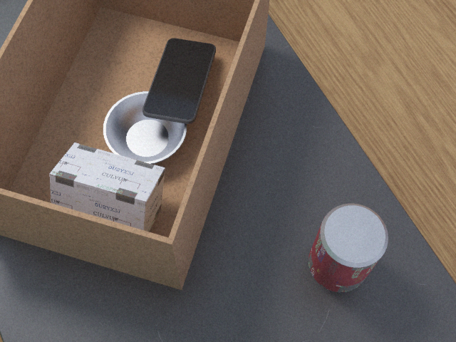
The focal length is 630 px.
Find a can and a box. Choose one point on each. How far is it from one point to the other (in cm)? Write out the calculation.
Can: pixel (347, 247), depth ≈ 67.6 cm
Box: pixel (108, 186), depth ≈ 72.7 cm
Offset across the image ≈ 27.3 cm
Depth offset = 72.7 - 67.6 = 5.1 cm
Distance = sqrt(offset across the image^2 + depth offset^2) = sqrt(27.3^2 + 5.1^2) = 27.8 cm
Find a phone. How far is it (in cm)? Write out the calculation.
Position in the image: (179, 81)
Edge pixels: (155, 73), (204, 87)
Span in pixels = sqrt((204 - 155)^2 + (87 - 73)^2) = 51 px
True span ≈ 7.1 cm
Depth = focal length * true span / span in pixels = 630 * 7.1 / 51 = 87.7 cm
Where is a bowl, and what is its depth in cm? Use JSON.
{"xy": [141, 132], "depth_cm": 85.1}
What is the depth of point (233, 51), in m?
0.915
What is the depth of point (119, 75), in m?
0.896
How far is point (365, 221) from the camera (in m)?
0.689
